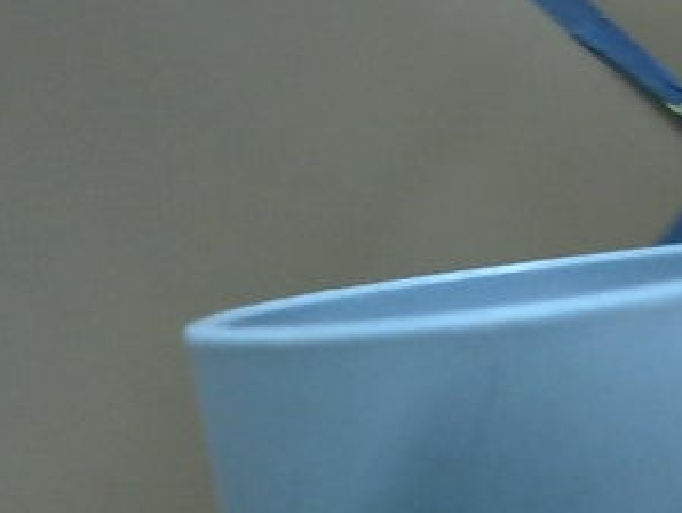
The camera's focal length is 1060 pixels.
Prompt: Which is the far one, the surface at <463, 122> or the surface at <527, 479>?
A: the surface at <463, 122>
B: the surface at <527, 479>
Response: A

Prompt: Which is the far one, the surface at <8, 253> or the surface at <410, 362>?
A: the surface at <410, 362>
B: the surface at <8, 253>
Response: B

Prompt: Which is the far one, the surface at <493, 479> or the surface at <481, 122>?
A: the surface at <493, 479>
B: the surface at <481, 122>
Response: B

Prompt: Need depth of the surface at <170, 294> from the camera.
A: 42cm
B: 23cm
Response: B

